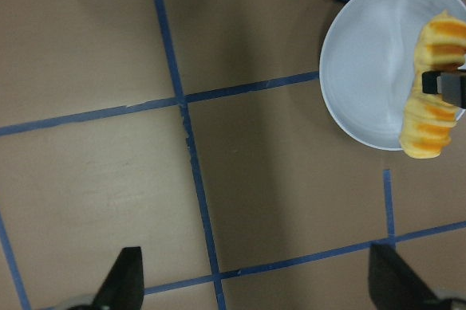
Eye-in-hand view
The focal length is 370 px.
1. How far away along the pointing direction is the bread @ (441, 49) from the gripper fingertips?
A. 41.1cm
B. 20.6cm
B. 20.6cm
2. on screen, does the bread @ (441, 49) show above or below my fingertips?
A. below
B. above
B. above
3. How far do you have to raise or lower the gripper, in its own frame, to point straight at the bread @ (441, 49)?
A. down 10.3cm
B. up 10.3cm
B. up 10.3cm
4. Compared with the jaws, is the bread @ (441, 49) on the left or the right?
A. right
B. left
A. right
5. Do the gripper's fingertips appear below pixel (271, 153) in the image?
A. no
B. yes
B. yes
